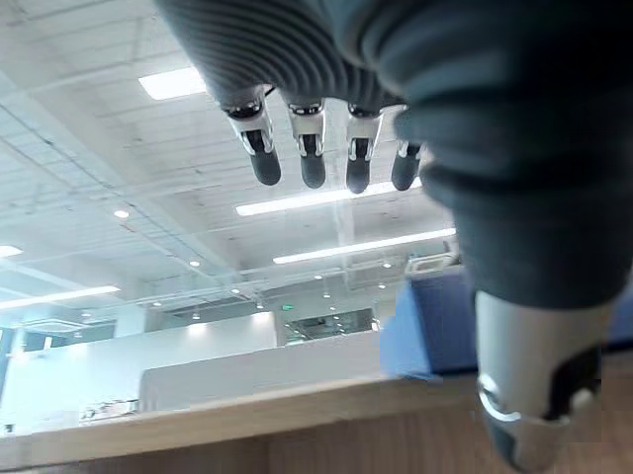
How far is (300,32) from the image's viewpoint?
0.072 metres

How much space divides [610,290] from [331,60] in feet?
0.256

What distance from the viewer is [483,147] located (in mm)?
51

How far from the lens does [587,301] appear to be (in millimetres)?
54

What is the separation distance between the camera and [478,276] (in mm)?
65

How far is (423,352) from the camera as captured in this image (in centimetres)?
13.9

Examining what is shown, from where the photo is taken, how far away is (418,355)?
144 millimetres

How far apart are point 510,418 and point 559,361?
0.078 ft

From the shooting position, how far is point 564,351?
0.198 ft

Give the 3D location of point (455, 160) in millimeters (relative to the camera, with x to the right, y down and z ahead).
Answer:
(24, -18, 57)

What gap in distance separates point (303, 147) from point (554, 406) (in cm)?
17.6

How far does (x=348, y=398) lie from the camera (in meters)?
0.159

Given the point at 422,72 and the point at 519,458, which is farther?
the point at 519,458

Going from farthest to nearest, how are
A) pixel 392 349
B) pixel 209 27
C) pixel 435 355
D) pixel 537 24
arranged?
pixel 392 349 > pixel 435 355 > pixel 209 27 > pixel 537 24

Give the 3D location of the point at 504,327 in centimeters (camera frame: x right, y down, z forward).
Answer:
(3.8, 1.5, 6.5)

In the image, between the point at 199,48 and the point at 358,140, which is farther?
the point at 358,140

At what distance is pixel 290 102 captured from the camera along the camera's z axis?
0.139 meters

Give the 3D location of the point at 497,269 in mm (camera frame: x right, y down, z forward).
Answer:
(33, 3, 59)

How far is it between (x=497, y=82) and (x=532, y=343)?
49mm

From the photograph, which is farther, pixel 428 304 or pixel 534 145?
pixel 428 304

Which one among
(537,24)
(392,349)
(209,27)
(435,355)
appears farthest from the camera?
(392,349)

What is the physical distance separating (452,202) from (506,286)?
1.9 cm
